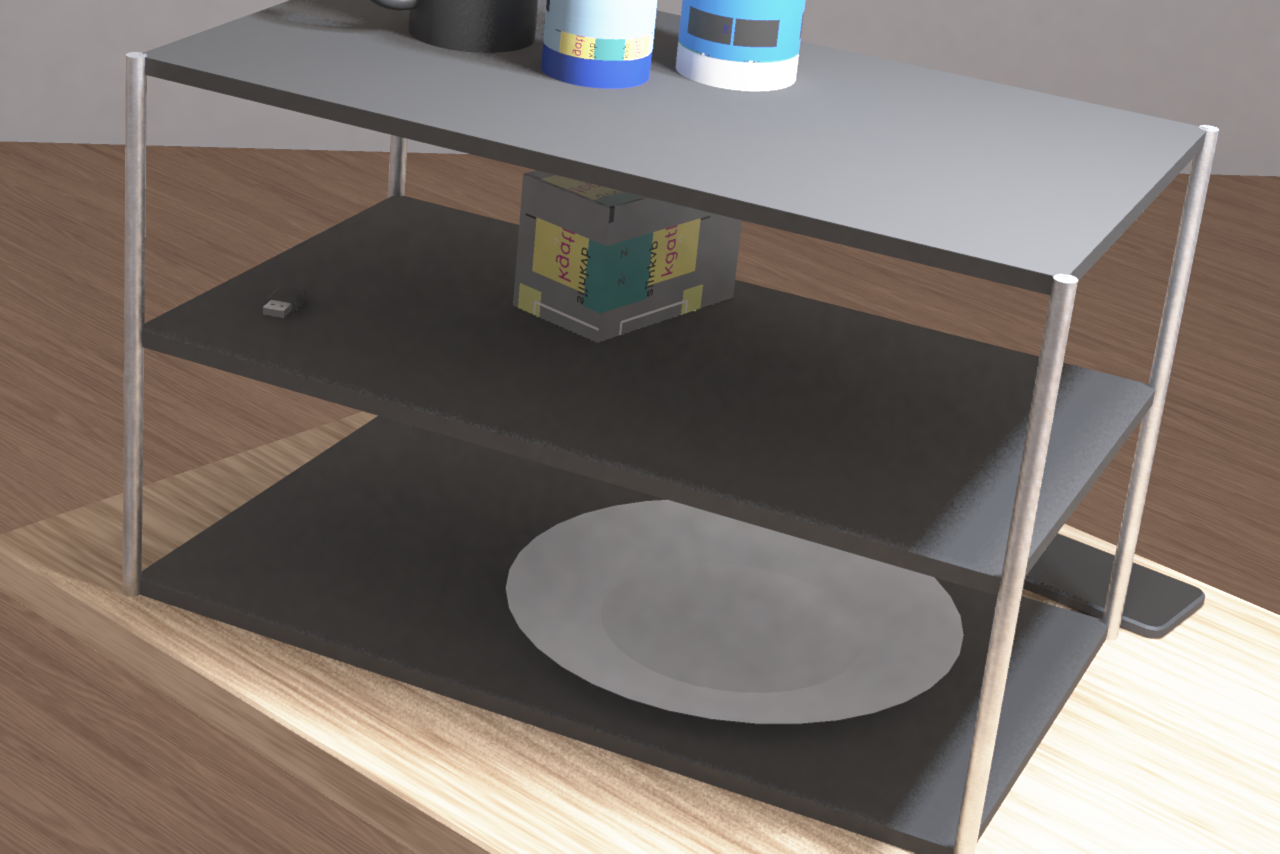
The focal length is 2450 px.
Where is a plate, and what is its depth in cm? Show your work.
Position in the image: (729, 616)
Opposite edges: (515, 560), (936, 682)
Size in pixels = sqrt((936 - 515)^2 + (682 - 560)^2) = 438 px
True size: about 25.0 cm
Depth = focal length * true size / size in pixels = 2450 * 25.0 / 438 = 139.8 cm
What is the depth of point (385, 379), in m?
1.28
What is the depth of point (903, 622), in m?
1.38
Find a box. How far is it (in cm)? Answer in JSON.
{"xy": [617, 257], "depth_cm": 133.5}
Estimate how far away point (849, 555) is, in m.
1.45
